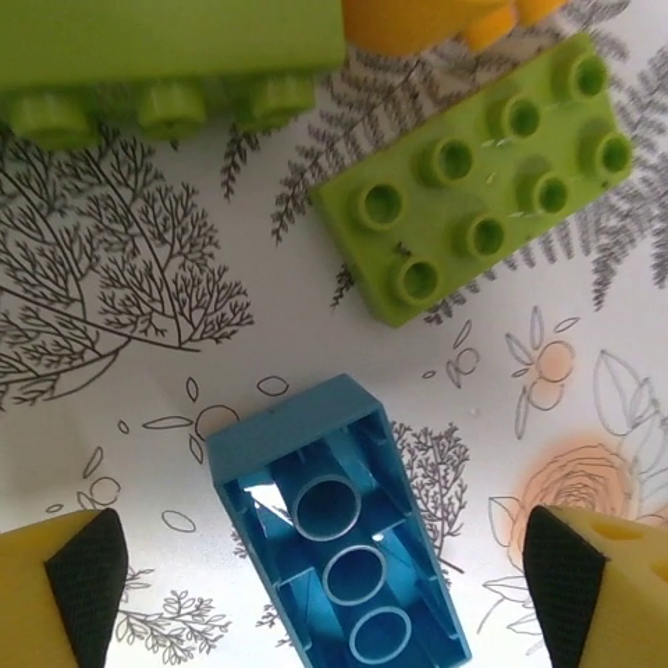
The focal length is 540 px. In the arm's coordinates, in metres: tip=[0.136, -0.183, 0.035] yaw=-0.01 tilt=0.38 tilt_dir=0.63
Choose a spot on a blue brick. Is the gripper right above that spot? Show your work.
Blue brick: at (337, 543)
Going straight down, the gripper lands at: (316, 520)
Gap right in the picture ≈ 0.005 m
Gap up in the picture ≈ -0.007 m
Picture right, in the arm's axes = (cos(yaw), sin(yaw)) = (cos(-0.01), sin(-0.01)) = (1.000, -0.010)
Picture up, in the arm's axes = (-sin(yaw), cos(yaw)) = (0.010, 1.000)
Move = gap right × picture right + gap up × picture up = 0.005 × (1.000, -0.010) + (-0.007) × (0.010, 1.000) = (0.005, -0.007) m
New position = tip + move = (0.136, -0.183) + (0.005, -0.007) = (0.141, -0.190) m
Length of the move = √(0.005² + (-0.007)²) = 0.009 m
Lined up (within 0.02 m)? 0.009 < 0.02, so yes
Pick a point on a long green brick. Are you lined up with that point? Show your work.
Long green brick: at (100, 63)
Going straight down, the gripper lands at: (316, 520)
Gap right in the picture ≈ -0.029 m
Gap up in the picture ≈ 0.072 m
Picture right, in the arm's axes = (cos(yaw), sin(yaw)) = (cos(-0.01), sin(-0.01)) = (1.000, -0.010)
Picture up, in the arm's axes = (-sin(yaw), cos(yaw)) = (0.010, 1.000)
Move = gap right × picture right + gap up × picture up = -0.029 × (1.000, -0.010) + 0.072 × (0.010, 1.000) = (-0.028, 0.072) m
New position = tip + move = (0.136, -0.183) + (-0.028, 0.072) = (0.108, -0.111) m
Length of the move = √((-0.028)² + 0.072²) = 0.077 m
Lined up (within 0.02 m)? 0.077 ≥ 0.02, so no
